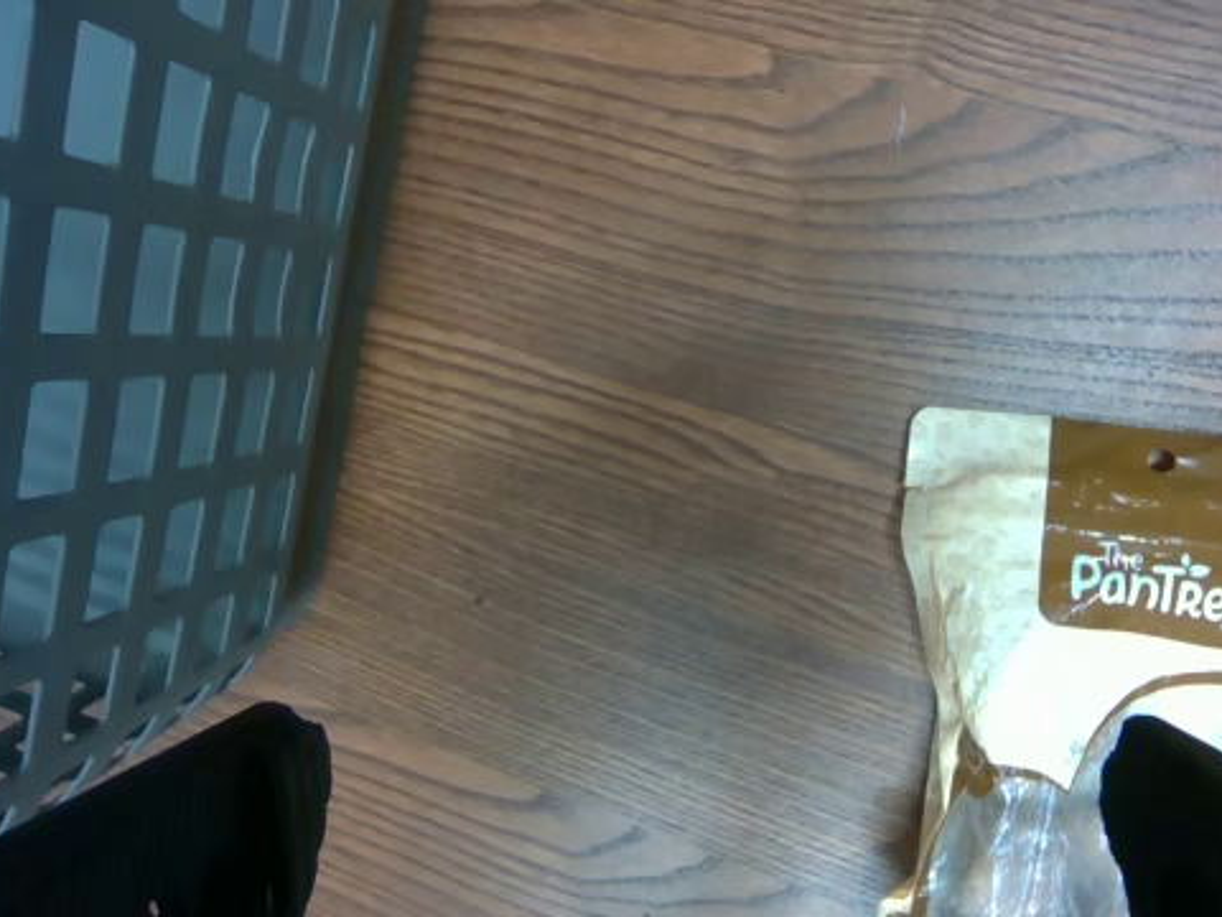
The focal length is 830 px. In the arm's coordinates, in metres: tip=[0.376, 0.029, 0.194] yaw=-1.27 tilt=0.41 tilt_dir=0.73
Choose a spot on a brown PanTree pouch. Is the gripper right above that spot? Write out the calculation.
Brown PanTree pouch: pixel (1169, 574)
Going straight down, the gripper lands at: (807, 509)
Offset right in the image ≈ 0.110 m
Offset up in the image ≈ -0.013 m
Image right, in the arm's axes = (cos(yaw), sin(yaw)) = (cos(-1.27), sin(-1.27)) = (0.296, -0.955)
Image up, in the arm's axes = (-sin(yaw), cos(yaw)) = (0.955, 0.296)
Move = offset right · image right + offset up · image up = 0.110 · (0.296, -0.955) + (-0.013) · (0.955, 0.296) = (0.020, -0.109) m
Goal = tip + move = (0.376, 0.029) + (0.020, -0.109) = (0.396, -0.080) m
Distance to move = √(0.020² + (-0.109)²) = 0.111 m
Lined up (within 0.02 m)? 0.111 ≥ 0.02, so no
